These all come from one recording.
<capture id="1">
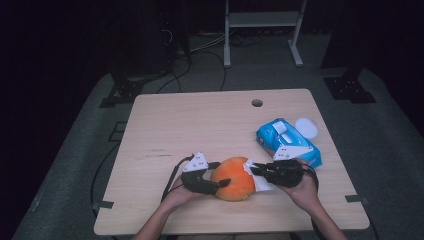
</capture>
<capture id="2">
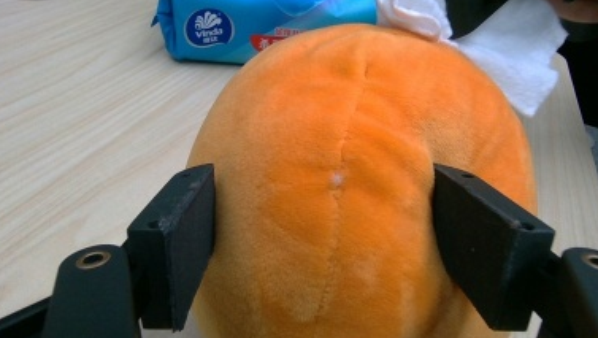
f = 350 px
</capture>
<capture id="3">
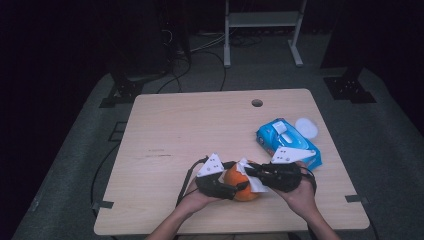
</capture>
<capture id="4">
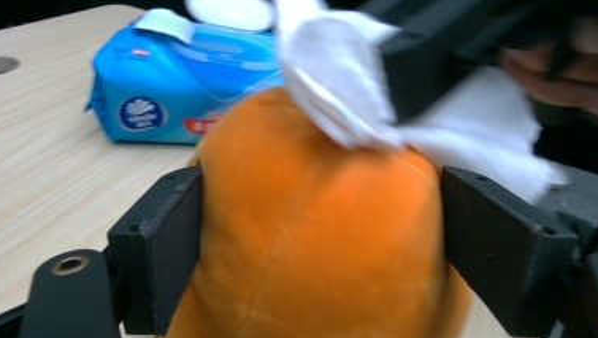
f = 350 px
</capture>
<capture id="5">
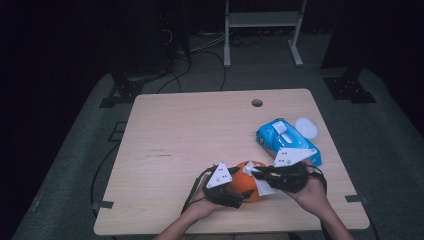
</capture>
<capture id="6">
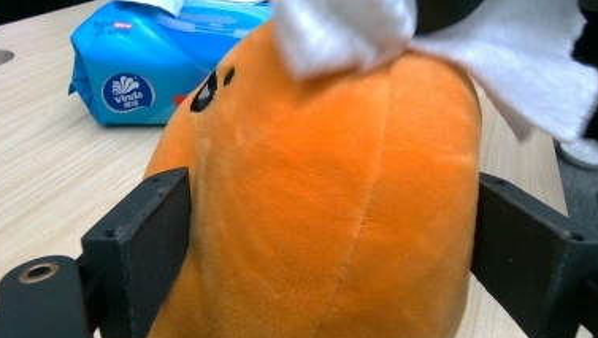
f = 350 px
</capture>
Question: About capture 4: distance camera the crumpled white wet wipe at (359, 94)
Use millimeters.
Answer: 80

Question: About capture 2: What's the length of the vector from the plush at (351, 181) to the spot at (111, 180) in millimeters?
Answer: 153

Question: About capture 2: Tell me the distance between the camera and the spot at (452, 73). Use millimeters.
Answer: 98

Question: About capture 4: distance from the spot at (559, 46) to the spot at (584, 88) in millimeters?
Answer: 52

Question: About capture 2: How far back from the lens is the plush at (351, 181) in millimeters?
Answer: 80

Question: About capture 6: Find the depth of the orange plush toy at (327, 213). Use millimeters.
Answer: 67

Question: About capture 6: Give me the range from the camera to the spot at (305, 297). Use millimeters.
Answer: 67

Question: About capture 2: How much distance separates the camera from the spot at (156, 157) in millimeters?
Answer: 199

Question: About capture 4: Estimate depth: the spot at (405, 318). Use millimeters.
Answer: 79

